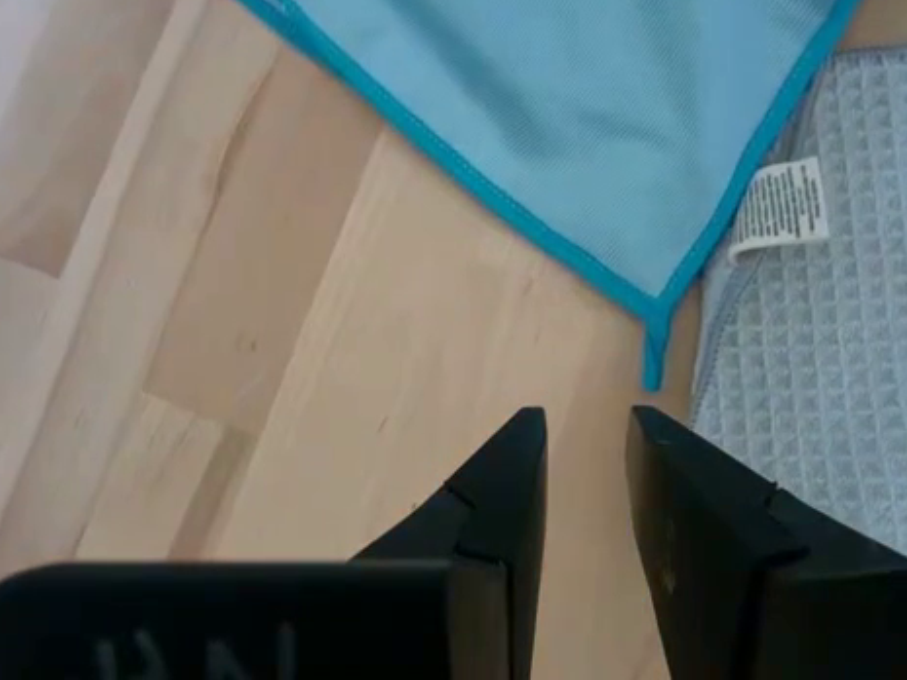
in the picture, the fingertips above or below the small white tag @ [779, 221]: Below
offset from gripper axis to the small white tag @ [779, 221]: 7cm to the right, 2cm up
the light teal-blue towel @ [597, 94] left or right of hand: Right
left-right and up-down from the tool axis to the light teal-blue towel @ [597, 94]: 1cm to the right, 6cm up
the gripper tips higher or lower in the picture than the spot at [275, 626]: Higher
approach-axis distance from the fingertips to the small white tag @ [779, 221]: 10cm
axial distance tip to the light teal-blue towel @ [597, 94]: 12cm
